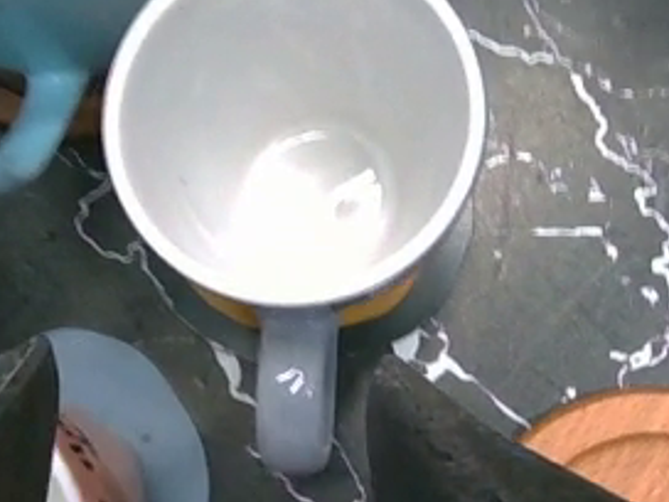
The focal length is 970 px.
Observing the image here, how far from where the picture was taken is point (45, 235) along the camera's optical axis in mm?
266

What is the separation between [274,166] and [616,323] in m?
0.096

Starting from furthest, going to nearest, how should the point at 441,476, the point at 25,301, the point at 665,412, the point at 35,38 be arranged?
the point at 25,301
the point at 665,412
the point at 35,38
the point at 441,476

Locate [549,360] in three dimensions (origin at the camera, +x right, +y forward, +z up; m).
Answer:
(0.054, 0.253, -0.028)

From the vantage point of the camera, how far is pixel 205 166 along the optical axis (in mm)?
222

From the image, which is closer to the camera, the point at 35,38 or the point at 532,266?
the point at 35,38

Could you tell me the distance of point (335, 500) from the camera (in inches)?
9.87

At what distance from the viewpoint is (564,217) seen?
0.258m

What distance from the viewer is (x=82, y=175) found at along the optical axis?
0.268 meters

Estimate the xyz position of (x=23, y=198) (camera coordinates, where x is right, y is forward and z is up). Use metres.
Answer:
(-0.089, 0.268, 0.015)

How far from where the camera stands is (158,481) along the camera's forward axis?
9.91 inches

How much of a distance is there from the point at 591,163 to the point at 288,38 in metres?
0.098

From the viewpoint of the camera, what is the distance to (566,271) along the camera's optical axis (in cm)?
25.6

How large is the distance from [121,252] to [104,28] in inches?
2.60

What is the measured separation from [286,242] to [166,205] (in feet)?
0.221

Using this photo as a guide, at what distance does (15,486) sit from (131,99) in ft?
0.268

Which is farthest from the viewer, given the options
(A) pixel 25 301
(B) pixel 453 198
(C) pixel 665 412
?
(A) pixel 25 301

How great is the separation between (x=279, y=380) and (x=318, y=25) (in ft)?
0.236

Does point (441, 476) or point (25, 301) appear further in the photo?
point (25, 301)

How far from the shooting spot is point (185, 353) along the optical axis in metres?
0.258

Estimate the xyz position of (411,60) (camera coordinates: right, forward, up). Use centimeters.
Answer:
(1.5, 19.2, 3.7)

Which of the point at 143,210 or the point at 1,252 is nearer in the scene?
the point at 143,210

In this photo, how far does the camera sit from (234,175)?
243mm
